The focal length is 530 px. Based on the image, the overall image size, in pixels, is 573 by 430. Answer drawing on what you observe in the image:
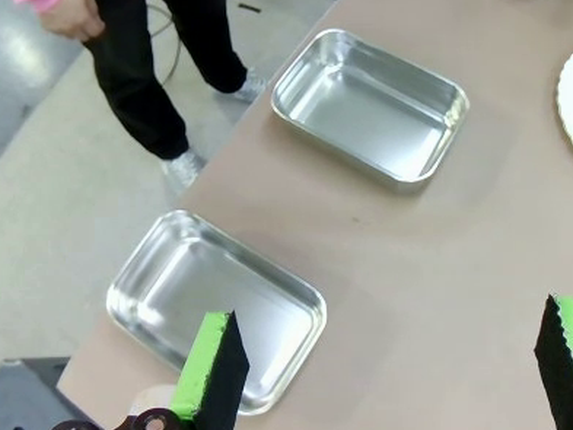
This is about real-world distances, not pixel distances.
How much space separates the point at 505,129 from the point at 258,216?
0.288 meters

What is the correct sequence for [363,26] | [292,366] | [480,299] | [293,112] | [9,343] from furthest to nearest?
1. [9,343]
2. [363,26]
3. [293,112]
4. [480,299]
5. [292,366]

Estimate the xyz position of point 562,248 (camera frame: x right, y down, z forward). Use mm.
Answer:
(284, 38, 497)

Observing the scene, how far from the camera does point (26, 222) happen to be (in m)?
1.621

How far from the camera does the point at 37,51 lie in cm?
184.7

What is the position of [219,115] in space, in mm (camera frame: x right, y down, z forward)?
(-216, -311, 1653)

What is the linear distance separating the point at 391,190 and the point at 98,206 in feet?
4.212

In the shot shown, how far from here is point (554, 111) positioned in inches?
21.70

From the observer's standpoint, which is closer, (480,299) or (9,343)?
(480,299)

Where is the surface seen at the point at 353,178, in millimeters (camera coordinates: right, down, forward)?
(69, -38, 548)

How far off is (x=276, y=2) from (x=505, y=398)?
1631 mm

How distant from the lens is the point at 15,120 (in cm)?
175.3

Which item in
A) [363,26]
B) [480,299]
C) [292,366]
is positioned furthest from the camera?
[363,26]

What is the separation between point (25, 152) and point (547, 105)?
168.7 cm

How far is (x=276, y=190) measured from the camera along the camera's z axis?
55.3 cm

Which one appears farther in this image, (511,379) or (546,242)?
(546,242)

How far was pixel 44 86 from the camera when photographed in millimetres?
1784

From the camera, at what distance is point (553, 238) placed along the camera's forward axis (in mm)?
502

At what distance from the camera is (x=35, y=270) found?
156.6 centimetres

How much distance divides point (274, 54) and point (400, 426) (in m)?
1.442

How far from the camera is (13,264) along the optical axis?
158.0 centimetres

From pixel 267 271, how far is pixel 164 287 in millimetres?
114
